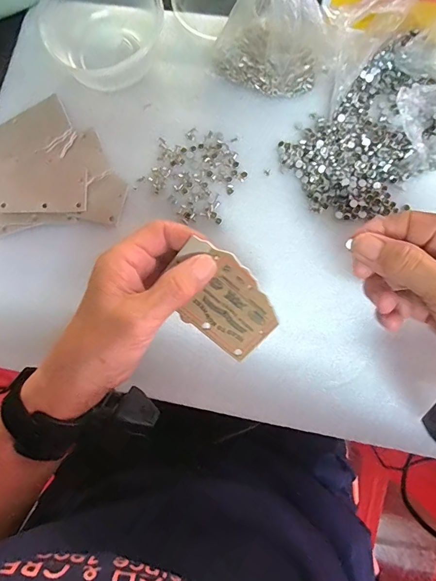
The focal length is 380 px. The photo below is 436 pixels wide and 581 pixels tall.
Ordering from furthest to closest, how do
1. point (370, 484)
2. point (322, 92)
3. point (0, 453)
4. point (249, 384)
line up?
point (370, 484) → point (322, 92) → point (249, 384) → point (0, 453)

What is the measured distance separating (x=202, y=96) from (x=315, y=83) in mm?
107

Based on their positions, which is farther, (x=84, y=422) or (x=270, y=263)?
(x=270, y=263)

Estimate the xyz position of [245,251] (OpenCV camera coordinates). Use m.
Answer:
(0.024, -0.034, 0.339)

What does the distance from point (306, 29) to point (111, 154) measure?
198 mm

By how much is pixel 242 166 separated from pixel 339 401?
222 mm

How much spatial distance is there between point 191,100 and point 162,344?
0.234m

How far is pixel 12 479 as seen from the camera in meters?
0.261

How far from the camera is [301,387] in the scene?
31.8 cm

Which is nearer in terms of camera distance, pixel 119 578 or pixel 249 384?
pixel 119 578

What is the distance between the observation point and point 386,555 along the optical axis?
948 mm

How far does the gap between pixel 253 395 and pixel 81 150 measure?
274 millimetres

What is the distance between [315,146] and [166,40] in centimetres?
19.2

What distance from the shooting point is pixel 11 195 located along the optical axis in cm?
34.8

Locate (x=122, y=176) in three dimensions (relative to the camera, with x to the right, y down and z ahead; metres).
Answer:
(-0.088, -0.106, 0.354)

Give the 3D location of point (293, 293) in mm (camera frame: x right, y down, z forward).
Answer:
(65, 3, 332)

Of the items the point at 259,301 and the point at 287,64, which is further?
the point at 287,64

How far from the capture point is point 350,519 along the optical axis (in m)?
0.408

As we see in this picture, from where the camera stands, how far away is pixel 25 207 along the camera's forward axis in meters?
0.347

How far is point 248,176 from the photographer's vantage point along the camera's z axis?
34.7 cm

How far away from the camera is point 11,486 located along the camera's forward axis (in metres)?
0.263

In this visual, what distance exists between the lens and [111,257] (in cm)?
24.2

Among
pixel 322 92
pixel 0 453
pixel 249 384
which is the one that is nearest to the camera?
pixel 0 453
